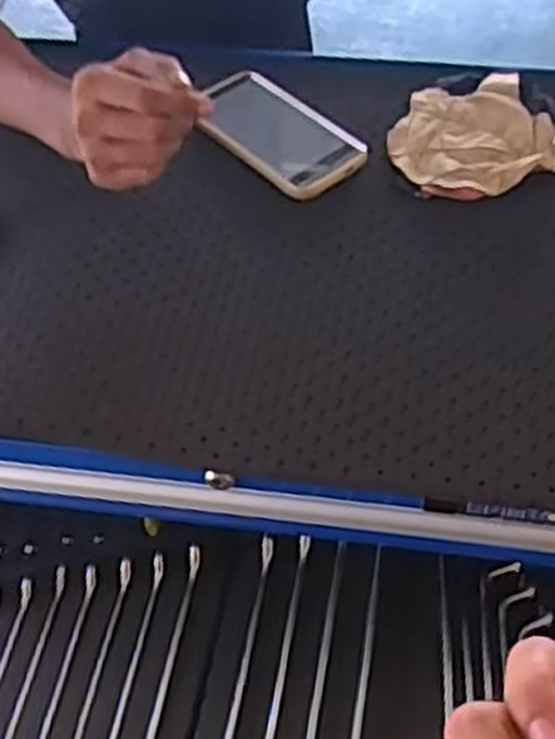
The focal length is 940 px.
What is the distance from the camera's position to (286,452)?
0.638 m

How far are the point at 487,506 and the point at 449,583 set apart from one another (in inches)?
5.69

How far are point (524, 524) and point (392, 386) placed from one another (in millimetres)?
133

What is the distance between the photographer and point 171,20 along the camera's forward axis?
1133 mm

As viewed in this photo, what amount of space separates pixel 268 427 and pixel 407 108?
1.201ft

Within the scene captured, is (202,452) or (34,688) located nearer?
(202,452)

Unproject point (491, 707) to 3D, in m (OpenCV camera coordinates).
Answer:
(0.073, 0.115, 0.310)

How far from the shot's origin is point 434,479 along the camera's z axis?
0.617m

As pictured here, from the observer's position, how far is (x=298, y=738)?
66.6 centimetres

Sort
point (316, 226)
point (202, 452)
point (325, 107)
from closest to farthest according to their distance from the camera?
1. point (202, 452)
2. point (316, 226)
3. point (325, 107)

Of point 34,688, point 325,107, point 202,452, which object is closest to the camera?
point 202,452

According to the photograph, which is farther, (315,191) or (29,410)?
(315,191)

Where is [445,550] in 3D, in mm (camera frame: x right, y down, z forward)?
(137, 147, 755)

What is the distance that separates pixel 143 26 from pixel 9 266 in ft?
1.604

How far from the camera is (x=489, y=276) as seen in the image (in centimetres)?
73.7

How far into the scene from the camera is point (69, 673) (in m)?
0.717

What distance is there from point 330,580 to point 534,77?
48.6 cm

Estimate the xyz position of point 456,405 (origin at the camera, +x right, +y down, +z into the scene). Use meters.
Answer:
(0.125, 0.025, 0.654)

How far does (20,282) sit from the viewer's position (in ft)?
2.438

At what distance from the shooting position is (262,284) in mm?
743

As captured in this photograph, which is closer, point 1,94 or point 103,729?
point 103,729

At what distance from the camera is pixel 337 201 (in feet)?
2.626

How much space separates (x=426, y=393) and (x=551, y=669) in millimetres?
360
